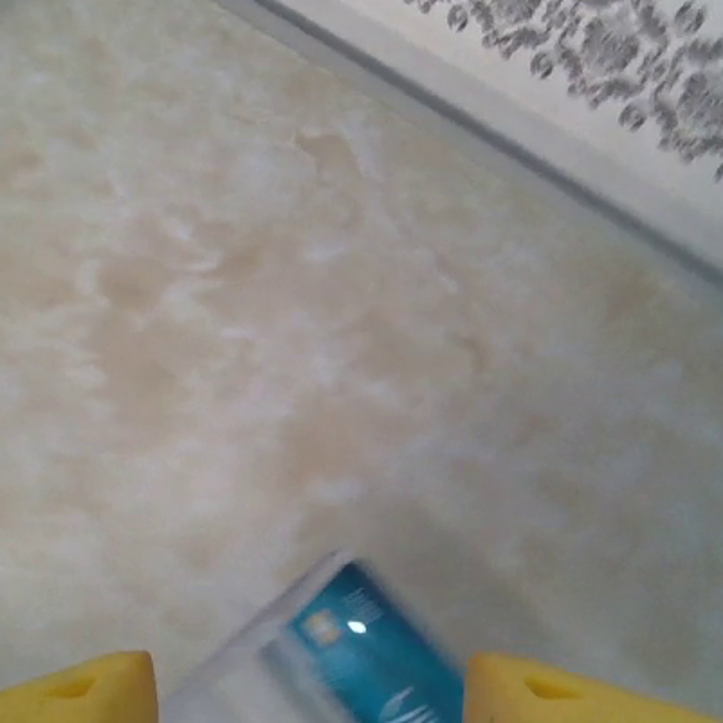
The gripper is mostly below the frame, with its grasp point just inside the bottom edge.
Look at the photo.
1. State the distance between the gripper fingertips and the blue credit card. [millimetres] Answer in JSON.
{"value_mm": 156}
